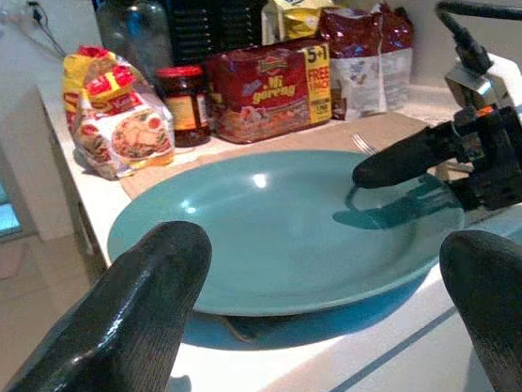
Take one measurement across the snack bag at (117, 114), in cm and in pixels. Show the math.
Real span ≈ 14.4 cm
Opposite edges: (99, 48), (134, 171)
Apparent span = √((134 − 99)² + (171 − 48)²) = 128 px
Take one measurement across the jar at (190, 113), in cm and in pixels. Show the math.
Real span ≈ 10.3 cm
Opposite edges: (178, 67), (198, 144)
Apparent span = √((198 − 178)² + (144 − 67)²) = 80 px
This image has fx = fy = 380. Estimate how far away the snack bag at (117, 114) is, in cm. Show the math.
Depth = focal length × real span ÷ apparent span = 380 × 14.4 ÷ 128 = 42.8 cm
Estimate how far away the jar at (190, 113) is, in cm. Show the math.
Depth = focal length × real span ÷ apparent span = 380 × 10.3 ÷ 80 = 48.9 cm
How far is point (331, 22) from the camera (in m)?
0.570
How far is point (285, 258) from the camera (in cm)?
25.3
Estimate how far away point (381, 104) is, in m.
0.611
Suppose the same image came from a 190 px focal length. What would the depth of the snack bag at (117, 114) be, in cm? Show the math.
Depth = focal length × real span ÷ apparent span = 190 × 14.4 ÷ 128 = 21.4 cm
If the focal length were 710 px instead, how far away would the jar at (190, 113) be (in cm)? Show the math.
Depth = focal length × real span ÷ apparent span = 710 × 10.3 ÷ 80 = 91.4 cm
